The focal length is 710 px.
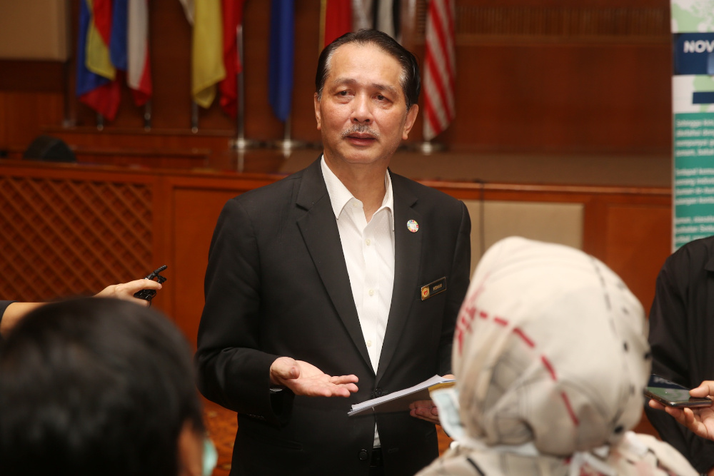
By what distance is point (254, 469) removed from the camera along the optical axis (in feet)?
5.37

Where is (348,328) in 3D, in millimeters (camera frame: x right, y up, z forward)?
(-19, -207, 1623)

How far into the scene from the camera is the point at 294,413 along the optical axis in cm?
164

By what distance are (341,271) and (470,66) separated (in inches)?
183

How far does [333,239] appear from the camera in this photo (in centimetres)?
168

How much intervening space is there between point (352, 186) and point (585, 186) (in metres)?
2.20

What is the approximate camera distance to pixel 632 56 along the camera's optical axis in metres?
5.78

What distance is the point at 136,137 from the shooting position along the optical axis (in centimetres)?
608

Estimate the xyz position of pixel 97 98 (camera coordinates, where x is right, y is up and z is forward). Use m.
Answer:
(-2.18, 1.18, 5.98)

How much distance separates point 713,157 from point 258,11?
14.6 ft

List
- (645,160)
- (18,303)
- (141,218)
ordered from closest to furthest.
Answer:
1. (18,303)
2. (141,218)
3. (645,160)

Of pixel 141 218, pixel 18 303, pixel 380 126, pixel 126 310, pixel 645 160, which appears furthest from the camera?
pixel 645 160

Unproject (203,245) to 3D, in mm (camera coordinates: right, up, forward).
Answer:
(-837, -43, 3871)

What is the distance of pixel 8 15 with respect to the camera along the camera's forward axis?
5820 millimetres

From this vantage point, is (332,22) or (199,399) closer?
(199,399)

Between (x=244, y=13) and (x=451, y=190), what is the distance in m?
3.31

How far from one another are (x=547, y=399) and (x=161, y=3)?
19.8 ft

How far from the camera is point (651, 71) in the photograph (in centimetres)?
579

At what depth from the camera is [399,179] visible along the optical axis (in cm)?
188

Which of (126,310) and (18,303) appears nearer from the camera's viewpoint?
(126,310)

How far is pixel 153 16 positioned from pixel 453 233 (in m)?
5.09

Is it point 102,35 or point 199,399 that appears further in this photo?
point 102,35

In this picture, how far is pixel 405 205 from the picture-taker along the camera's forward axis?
179 centimetres
